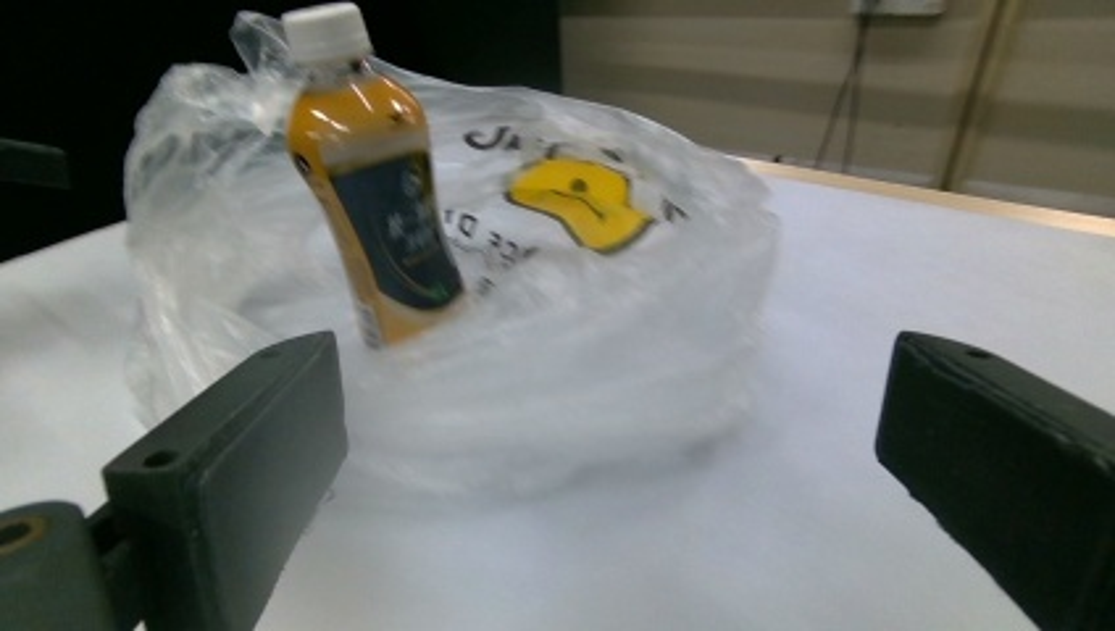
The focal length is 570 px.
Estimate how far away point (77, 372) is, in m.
0.328
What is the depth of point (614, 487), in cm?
22.2
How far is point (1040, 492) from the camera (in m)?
0.066
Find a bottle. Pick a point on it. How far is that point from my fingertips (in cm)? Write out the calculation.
Where the fingertips would meet: at (601, 359), depth ≈ 11.2 cm
Bottle: at (374, 209), depth ≈ 24.3 cm
Forward = object depth - fingertip depth = 24.3 - 11.2 = 13.1 cm
Right of the fingertips ≈ -8.6 cm
Down from the fingertips ≈ -5.4 cm
Straight-line distance = √(forward² + right² + down²) = √(13.1² + (-8.6)² + (-5.4)²) = 16.6 cm
